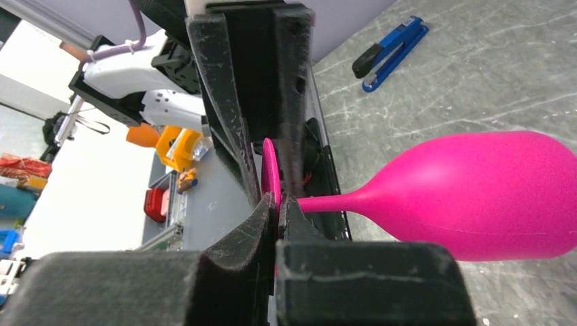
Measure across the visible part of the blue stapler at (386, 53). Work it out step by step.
Actual span ≈ 13.9 cm
Endpoints: (363, 77), (421, 19)
Span in pixels = sqrt((421 - 363)^2 + (77 - 19)^2) = 82 px
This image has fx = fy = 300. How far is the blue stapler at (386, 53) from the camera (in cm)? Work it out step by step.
Depth = focal length * actual span / span in pixels = 300 * 13.9 / 82 = 50.9 cm
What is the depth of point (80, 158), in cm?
247.7
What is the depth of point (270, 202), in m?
0.128
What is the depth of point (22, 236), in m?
1.934
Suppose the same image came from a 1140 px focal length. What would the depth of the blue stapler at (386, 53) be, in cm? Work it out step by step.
Depth = focal length * actual span / span in pixels = 1140 * 13.9 / 82 = 193.2 cm
